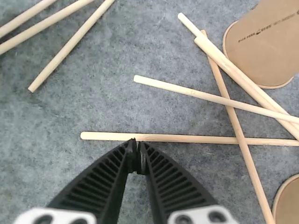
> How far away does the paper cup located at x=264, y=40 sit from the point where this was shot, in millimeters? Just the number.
154
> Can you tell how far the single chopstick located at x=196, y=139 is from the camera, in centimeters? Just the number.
16.5
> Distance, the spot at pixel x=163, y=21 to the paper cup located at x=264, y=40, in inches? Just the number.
3.4
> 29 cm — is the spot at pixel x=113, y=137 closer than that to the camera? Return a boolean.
True
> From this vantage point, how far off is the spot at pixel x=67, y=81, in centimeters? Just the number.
16.3
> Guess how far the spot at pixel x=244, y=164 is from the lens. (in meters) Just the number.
0.168
